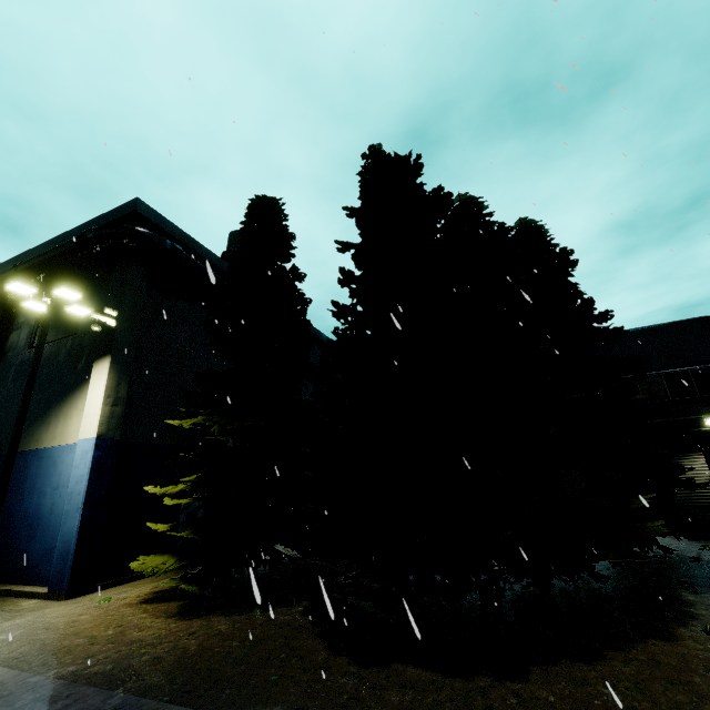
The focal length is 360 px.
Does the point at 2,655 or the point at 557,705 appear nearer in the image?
the point at 557,705

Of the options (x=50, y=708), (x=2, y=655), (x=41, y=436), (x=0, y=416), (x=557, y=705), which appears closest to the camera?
(x=557, y=705)

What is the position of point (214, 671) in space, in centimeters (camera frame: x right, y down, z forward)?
(-251, 566, 634)

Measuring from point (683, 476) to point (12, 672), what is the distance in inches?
977

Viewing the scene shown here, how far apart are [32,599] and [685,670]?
1762 centimetres

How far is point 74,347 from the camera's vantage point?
16.5 m

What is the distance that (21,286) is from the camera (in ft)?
38.6

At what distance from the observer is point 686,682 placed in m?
5.19

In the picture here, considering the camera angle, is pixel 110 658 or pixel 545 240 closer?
pixel 110 658

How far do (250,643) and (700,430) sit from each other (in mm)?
22035

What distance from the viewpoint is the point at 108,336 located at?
14.8 m

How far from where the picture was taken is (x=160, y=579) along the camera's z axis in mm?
13609

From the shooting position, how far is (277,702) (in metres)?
5.31

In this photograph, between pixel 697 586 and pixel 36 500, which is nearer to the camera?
pixel 697 586

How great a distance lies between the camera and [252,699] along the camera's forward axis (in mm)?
5430

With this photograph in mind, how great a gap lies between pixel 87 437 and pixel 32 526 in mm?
4415

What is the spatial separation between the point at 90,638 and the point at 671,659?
460 inches

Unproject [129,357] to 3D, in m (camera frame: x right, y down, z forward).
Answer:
(-9.63, 0.12, 15.15)

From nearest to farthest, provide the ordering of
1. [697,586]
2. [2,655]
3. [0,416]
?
[2,655], [697,586], [0,416]

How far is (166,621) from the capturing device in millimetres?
9000

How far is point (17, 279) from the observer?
37.8 feet

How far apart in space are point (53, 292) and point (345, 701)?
14315 millimetres

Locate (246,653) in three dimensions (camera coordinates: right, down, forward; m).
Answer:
(-2.12, 5.86, 6.96)
